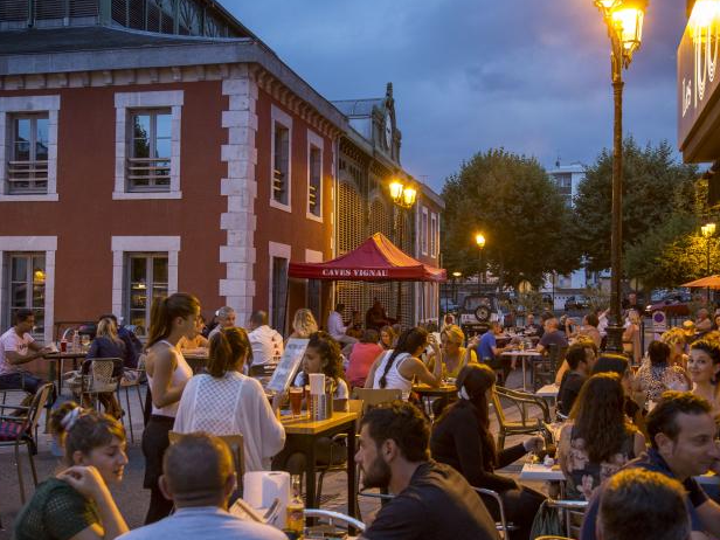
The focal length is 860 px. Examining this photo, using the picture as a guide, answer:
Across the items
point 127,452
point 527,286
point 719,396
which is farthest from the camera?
point 527,286

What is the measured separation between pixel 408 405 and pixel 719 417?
389cm

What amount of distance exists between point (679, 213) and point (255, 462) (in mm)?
39835

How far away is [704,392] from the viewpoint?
7.24m

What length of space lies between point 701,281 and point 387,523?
26.9m

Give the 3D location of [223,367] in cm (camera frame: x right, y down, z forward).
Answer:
(-81, 58, 513)

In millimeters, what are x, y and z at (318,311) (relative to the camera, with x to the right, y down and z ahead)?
(-1059, 1059, 21871)

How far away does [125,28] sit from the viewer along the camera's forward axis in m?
20.8

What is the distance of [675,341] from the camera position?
10.4m

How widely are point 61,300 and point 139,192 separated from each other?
271 centimetres

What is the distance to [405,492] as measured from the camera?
3162 millimetres

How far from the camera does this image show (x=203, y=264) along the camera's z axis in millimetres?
16733

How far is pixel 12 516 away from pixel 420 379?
433 centimetres

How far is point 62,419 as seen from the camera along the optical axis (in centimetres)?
370

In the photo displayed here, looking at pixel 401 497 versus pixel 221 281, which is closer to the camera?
pixel 401 497

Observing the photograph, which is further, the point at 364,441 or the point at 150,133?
the point at 150,133

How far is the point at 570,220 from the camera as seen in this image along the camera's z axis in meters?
48.6

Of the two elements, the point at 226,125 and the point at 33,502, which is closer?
the point at 33,502

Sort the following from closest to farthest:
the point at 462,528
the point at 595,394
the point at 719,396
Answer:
the point at 462,528
the point at 595,394
the point at 719,396

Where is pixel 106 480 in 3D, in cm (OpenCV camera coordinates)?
(-107, 89, 361)

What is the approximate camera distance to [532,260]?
48.4m

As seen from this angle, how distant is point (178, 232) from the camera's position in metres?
16.9

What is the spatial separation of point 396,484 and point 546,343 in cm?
1249
